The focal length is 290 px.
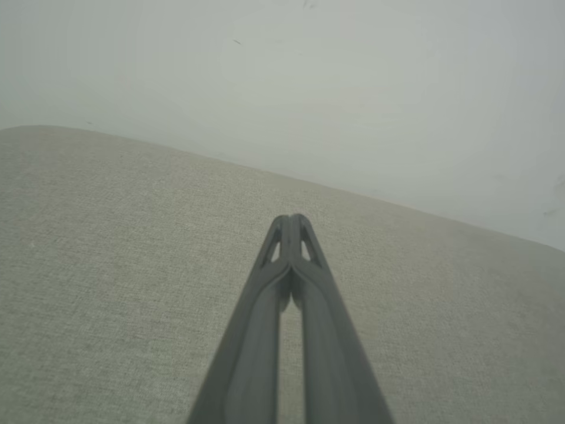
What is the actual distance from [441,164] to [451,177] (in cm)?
4.8

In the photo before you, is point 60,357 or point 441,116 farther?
point 441,116

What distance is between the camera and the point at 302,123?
0.585 m

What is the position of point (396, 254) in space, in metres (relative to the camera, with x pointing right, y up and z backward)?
(0.139, -0.052, -0.344)

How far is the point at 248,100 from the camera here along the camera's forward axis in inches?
22.18

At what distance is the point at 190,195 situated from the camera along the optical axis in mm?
344

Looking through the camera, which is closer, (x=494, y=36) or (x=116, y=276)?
(x=116, y=276)

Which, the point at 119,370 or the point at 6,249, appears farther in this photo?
the point at 6,249

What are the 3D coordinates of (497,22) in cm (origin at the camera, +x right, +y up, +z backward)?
(39.3, 34.9, -47.6)

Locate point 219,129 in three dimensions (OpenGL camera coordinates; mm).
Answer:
(-130, 171, -597)

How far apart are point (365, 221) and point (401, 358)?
0.656ft

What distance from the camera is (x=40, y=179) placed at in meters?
0.306

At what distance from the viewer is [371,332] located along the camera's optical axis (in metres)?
0.243

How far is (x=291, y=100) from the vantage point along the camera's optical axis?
56.1 cm

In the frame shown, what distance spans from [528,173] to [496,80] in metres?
0.255

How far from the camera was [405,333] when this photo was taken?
0.249 metres

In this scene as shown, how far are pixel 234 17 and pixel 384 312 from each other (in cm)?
51.9

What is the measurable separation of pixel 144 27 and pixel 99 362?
21.34 inches

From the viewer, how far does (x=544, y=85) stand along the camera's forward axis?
1.736ft

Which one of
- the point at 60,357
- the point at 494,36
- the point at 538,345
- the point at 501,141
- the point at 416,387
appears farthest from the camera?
the point at 501,141

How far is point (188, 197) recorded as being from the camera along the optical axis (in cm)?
33.9

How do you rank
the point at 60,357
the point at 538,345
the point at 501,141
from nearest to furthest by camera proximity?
the point at 60,357 → the point at 538,345 → the point at 501,141

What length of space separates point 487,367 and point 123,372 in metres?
0.286
